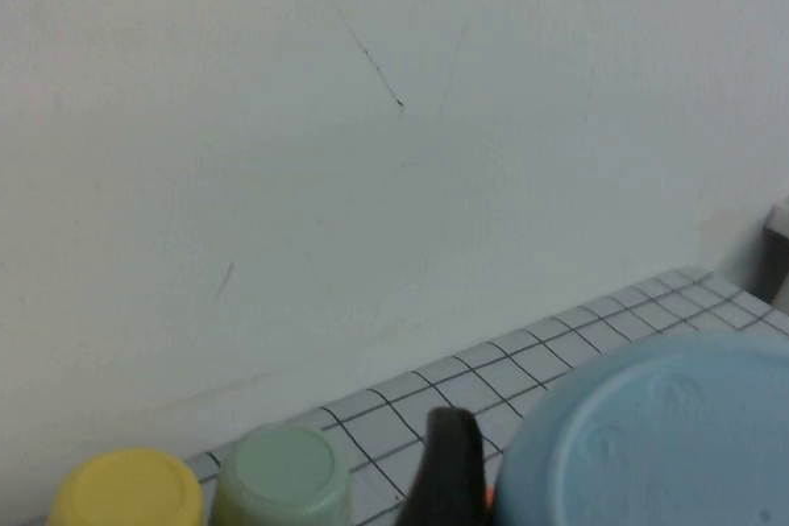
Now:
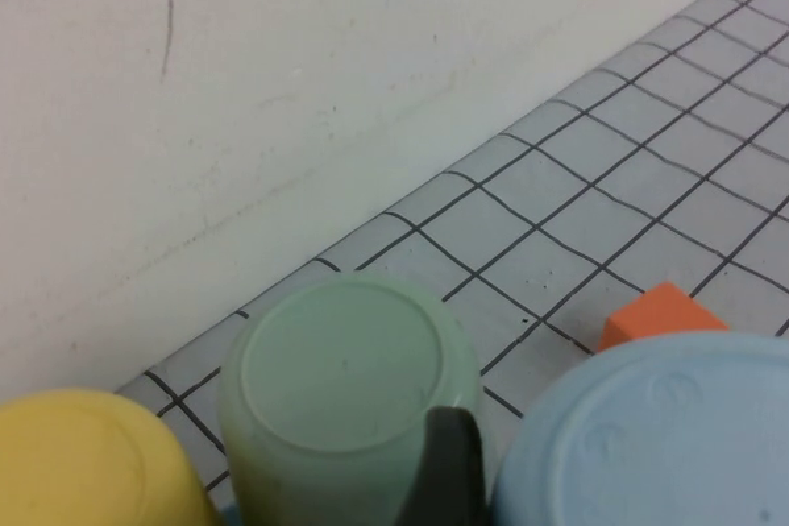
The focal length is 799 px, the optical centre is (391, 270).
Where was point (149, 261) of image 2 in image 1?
[165, 403]
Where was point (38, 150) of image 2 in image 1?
[133, 324]
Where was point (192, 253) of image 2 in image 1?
[192, 405]
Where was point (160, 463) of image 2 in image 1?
[191, 489]
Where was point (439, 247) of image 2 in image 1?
[352, 438]
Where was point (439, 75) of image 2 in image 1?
[375, 325]
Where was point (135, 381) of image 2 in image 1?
hidden
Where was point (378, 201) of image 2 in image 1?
[319, 398]
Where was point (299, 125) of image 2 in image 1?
[280, 338]
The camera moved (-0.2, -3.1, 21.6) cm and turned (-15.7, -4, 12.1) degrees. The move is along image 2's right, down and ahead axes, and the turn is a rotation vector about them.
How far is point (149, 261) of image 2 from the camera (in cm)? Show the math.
Same point in image 1: (165, 403)
Lens distortion: small
Corrected for the turn = (165, 403) rotated by (15.7, 4, -12.1) degrees = (236, 221)
Disparity in x = 236 - 149 = 87 px
Pixels from centre = 236 - 391 = -155 px
Depth = (focal length * move right - pixels from centre * move ahead) / disparity = (799 * (-0.2) - (-155) * 21.6) / 87 = (-159.8 - (-3348)) / 87 = 3188.2 / 87 = 36.6 cm
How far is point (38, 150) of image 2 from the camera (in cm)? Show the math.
Same point in image 1: (133, 324)
Lens distortion: small
Corrected for the turn = (133, 324) rotated by (15.7, 4, -12.1) degrees = (185, 153)
Disparity in x = 185 - 38 = 147 px
Pixels from centre = 185 - 391 = -206 px
Depth = (focal length * move right - pixels from centre * move ahead) / disparity = (799 * (-0.2) - (-206) * 21.6) / 147 = (-159.8 - (-4449.6)) / 147 = 4289.8 / 147 = 29.2 cm
